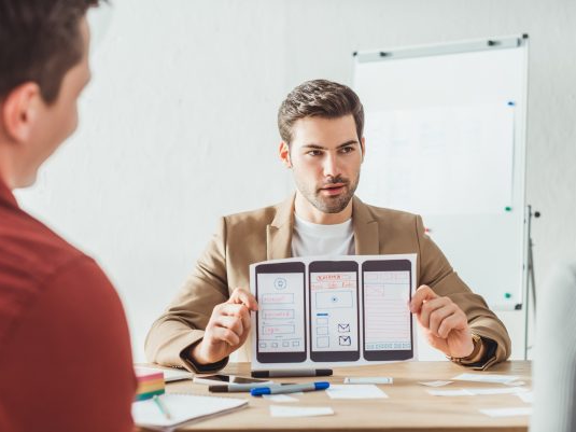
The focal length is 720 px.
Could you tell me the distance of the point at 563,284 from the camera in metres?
0.75

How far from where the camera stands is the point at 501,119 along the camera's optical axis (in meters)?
2.91

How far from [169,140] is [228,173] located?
36 cm

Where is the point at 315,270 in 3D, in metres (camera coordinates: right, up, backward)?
(0.06, -0.12, -1.62)

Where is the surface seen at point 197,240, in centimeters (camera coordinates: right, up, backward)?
(-47, -13, -370)

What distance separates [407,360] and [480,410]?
34cm

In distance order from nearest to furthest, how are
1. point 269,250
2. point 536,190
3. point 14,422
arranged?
1. point 14,422
2. point 269,250
3. point 536,190

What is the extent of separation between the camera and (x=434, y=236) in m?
3.01

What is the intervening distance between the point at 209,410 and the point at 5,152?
0.67 meters

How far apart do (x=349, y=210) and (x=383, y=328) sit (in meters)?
0.71

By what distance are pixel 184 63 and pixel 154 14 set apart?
0.30m

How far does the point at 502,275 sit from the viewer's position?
288 cm

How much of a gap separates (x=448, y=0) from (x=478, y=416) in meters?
2.58

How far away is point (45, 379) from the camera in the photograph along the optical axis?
638mm

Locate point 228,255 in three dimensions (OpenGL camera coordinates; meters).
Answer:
(-0.18, -0.12, -2.18)

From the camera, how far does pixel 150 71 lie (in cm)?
374

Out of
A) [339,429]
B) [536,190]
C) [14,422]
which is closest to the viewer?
[14,422]

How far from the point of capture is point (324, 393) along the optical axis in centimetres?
144

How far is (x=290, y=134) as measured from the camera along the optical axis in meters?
2.29

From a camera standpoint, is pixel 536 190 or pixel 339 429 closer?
pixel 339 429

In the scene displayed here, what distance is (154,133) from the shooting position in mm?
3709

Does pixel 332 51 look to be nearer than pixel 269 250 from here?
No
